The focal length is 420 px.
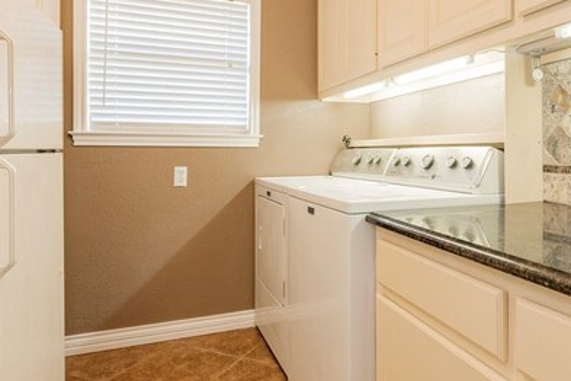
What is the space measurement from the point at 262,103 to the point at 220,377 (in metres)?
1.53

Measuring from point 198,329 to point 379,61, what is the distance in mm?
1879

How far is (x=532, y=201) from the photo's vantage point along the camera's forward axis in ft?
4.81

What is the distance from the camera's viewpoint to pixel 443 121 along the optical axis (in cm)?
208

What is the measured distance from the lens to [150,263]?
2.61 meters

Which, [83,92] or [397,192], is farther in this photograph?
[83,92]

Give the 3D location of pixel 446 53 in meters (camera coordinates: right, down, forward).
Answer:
(0.60, -0.51, 1.46)

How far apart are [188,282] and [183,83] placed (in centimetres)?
119

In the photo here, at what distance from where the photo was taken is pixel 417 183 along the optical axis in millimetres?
1859

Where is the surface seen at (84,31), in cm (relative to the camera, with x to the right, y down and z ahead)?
(-109, -88, 239)

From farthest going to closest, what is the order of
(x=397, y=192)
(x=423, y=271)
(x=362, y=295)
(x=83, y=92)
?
(x=83, y=92), (x=397, y=192), (x=362, y=295), (x=423, y=271)

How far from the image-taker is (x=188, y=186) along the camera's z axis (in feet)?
8.60

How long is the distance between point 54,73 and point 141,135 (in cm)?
86

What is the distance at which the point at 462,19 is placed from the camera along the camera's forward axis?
133 cm

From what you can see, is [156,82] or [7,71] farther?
[156,82]

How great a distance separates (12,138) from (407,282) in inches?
46.3

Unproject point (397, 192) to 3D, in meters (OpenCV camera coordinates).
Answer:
(0.45, 0.01, 1.65)

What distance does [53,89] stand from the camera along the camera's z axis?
163cm

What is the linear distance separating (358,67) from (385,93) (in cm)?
47

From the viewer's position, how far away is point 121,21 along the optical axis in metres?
2.45

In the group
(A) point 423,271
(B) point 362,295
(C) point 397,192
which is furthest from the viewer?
(C) point 397,192

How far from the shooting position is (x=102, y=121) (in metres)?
2.48

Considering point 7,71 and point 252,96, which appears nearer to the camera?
point 7,71
